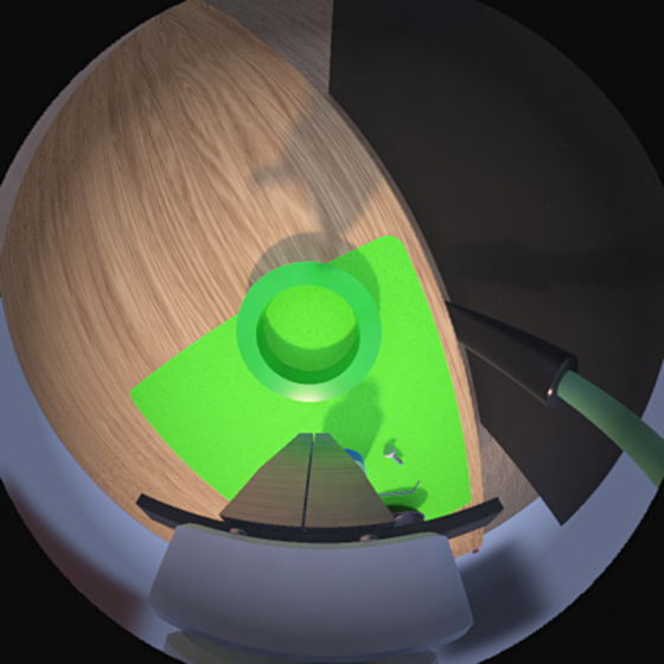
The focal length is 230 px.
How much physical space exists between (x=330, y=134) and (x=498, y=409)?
45.43 inches

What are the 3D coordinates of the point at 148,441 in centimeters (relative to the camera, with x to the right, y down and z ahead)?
(-26.6, 15.9, 22.3)

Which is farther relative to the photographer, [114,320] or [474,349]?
[474,349]

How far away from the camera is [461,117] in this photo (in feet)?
0.847

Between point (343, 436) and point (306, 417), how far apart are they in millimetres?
46

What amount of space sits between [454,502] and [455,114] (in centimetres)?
77.9

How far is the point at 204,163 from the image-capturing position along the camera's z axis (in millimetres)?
135

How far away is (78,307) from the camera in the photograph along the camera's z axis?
161 millimetres

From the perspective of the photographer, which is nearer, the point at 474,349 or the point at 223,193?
the point at 223,193

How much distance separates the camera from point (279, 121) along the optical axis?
0.129 metres

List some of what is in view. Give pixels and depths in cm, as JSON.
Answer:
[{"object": "bolt", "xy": [390, 453], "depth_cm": 21.3}, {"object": "hex key", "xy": [401, 492], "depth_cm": 25.7}]

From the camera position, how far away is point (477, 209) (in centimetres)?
42.6

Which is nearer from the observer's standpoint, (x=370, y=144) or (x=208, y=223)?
(x=208, y=223)

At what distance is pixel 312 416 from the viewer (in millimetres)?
208

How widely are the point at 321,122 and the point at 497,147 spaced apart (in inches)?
15.34

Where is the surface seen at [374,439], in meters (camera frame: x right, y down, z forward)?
(0.045, 0.116, 0.221)

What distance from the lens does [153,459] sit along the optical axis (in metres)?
0.235

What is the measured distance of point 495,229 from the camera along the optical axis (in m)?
0.407
